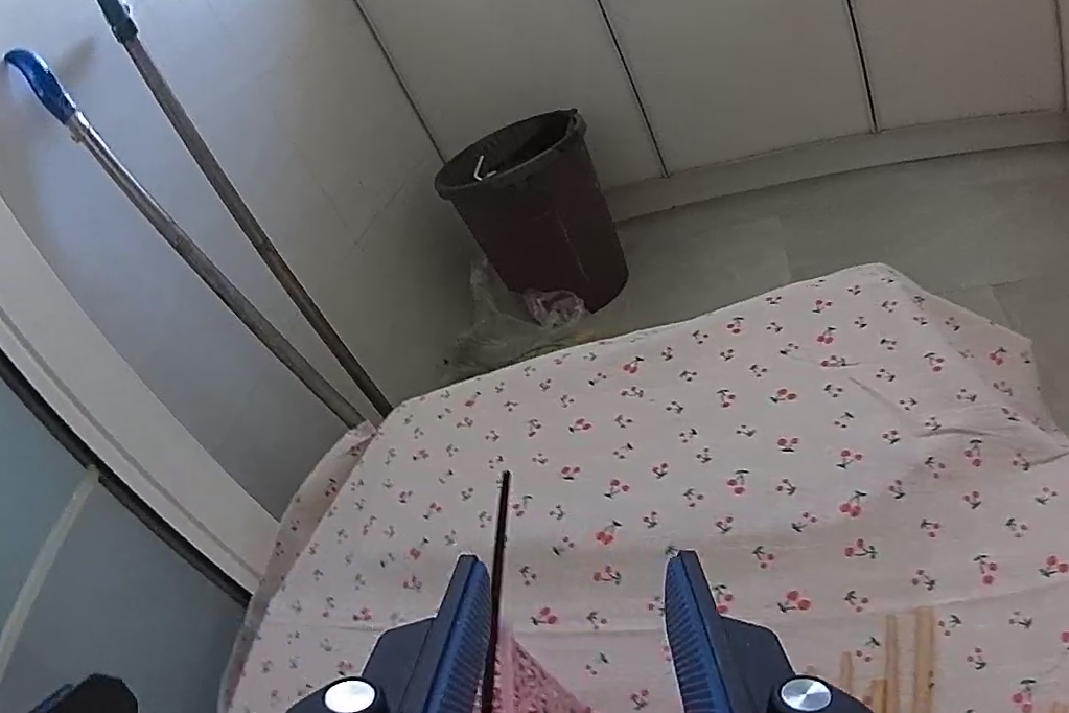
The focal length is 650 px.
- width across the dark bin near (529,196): 213 millimeters
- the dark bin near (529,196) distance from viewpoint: 908 millimeters
